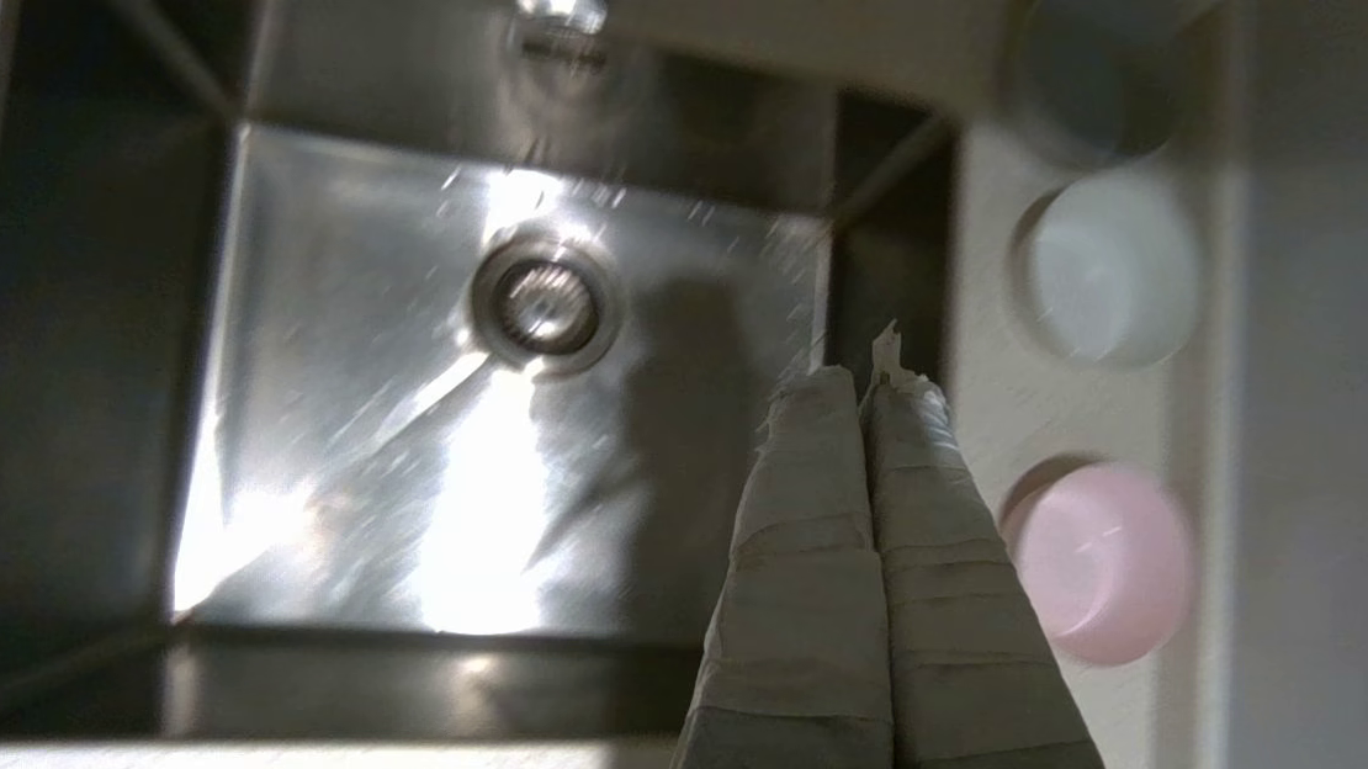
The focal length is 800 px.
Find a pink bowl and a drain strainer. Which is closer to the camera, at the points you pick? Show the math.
Pink bowl: pixel (1102, 561), depth ~ 49.0 cm
Drain strainer: pixel (544, 301), depth ~ 63.7 cm
Comparison: 49.0 < 63.7
Answer: pink bowl
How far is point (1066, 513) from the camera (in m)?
0.49
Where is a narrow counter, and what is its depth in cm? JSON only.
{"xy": [981, 406], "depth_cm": 48.1}
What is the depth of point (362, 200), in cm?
61.9
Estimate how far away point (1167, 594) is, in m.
0.49
